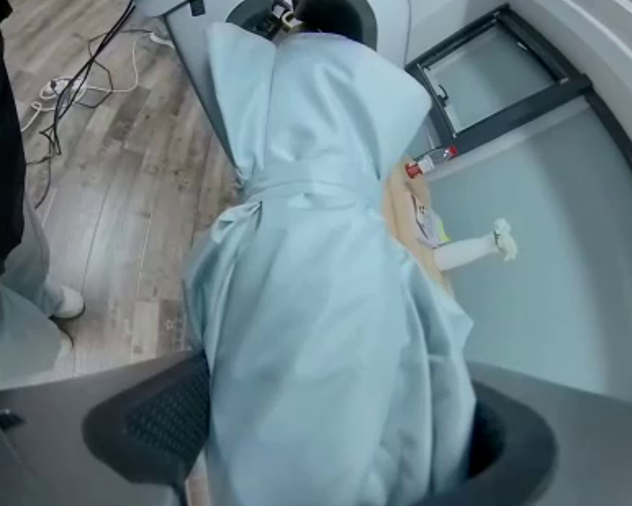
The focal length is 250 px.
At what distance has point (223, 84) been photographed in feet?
0.246

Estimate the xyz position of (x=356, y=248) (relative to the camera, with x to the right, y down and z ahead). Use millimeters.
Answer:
(12, -1, 75)

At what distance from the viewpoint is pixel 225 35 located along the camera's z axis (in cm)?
6.9

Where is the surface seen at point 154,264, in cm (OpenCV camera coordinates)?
(-62.7, 5.3, 86.1)

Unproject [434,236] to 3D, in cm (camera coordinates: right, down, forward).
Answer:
(46.9, -6.0, 91.6)

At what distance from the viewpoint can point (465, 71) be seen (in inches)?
51.45

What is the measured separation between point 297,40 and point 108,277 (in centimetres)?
99.6

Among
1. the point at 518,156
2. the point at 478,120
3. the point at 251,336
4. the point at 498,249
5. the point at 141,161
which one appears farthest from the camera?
the point at 478,120

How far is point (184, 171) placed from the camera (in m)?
1.034

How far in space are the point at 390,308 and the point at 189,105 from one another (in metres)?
1.514

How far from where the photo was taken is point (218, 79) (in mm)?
75

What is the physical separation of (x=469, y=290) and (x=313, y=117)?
55.76 inches

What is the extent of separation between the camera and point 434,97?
4.702 feet

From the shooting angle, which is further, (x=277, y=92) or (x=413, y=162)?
(x=413, y=162)

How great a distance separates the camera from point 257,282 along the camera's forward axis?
0.070 m

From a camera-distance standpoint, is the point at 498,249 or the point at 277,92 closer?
the point at 277,92

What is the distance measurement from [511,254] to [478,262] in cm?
50.0

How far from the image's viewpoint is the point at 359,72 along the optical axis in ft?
0.293

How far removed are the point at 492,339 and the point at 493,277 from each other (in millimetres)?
318

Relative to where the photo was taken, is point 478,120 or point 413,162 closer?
point 413,162

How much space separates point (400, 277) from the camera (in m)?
0.076

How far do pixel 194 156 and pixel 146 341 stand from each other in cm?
86.0

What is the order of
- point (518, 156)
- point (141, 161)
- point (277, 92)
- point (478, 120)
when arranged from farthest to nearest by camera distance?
point (478, 120)
point (518, 156)
point (141, 161)
point (277, 92)
